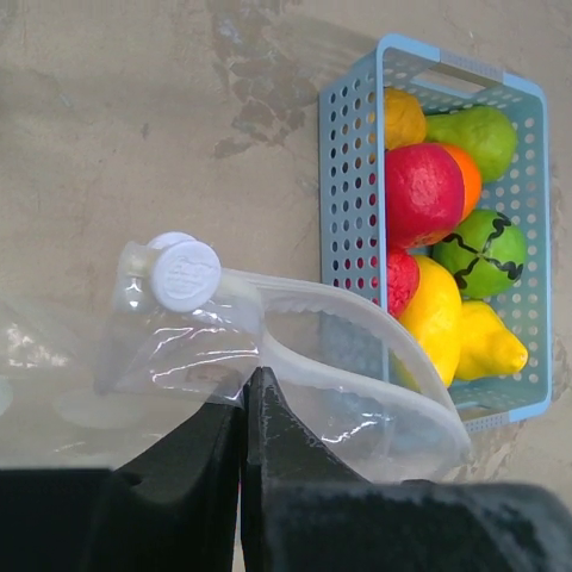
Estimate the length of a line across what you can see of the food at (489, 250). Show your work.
Real size: about 6.9 cm
Edge pixels: (456, 281), (516, 227)
Size in the image = sqrt((516 - 456)^2 + (281 - 227)^2) = 81 px
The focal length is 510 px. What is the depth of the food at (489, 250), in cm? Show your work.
Distance = focal length * real size / size in the image = 510 * 6.9 / 81 = 43.4 cm
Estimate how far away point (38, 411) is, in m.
0.312
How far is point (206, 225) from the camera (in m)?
0.376
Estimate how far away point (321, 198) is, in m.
0.428
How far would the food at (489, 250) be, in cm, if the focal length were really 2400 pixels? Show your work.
Distance = focal length * real size / size in the image = 2400 * 6.9 / 81 = 204.4 cm
